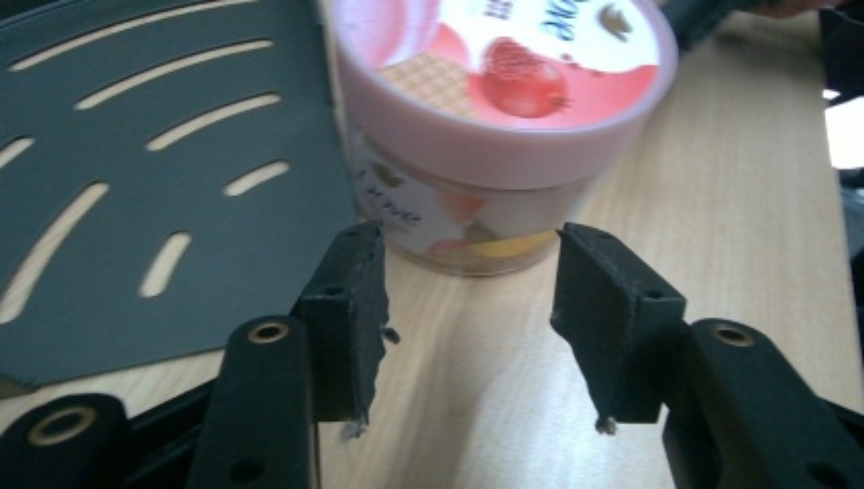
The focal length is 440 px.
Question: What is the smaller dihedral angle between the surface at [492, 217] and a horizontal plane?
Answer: 89°

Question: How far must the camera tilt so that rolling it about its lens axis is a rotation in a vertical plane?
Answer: 58°

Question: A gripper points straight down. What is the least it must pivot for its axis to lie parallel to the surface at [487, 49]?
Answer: 80°

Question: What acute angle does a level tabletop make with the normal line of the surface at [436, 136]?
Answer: 2°

